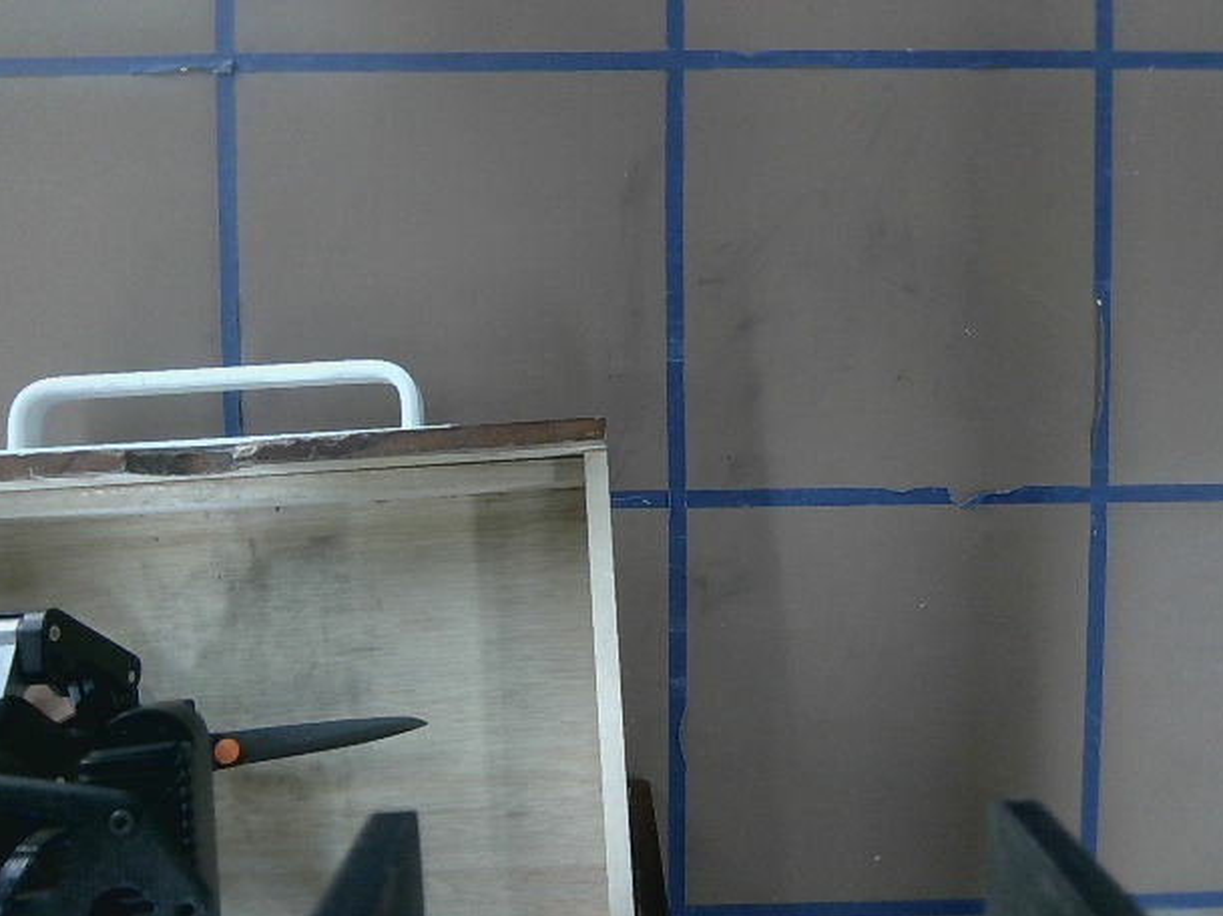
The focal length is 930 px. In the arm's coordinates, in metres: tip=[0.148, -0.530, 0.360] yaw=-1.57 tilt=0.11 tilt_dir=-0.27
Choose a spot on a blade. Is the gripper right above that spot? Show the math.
Blade: at (324, 736)
Where the gripper would land: (639, 588)
Error right in the image ≈ -0.135 m
Error up in the image ≈ -0.042 m
Image right, in the arm's axes = (cos(yaw), sin(yaw)) = (cos(-1.57), sin(-1.57)) = (0.001, -1.000)
Image up, in the arm's axes = (-sin(yaw), cos(yaw)) = (1.000, 0.001)
Move = error right × image right + error up × image up = -0.135 × (0.001, -1.000) + (-0.042) × (1.000, 0.001) = (-0.042, 0.135) m
Target = tip + move = (0.148, -0.530) + (-0.042, 0.135) = (0.106, -0.395) m
Length of the move = √((-0.042)² + 0.135²) = 0.141 m
Lined up (within 0.02 m)? 0.141 ≥ 0.02, so no
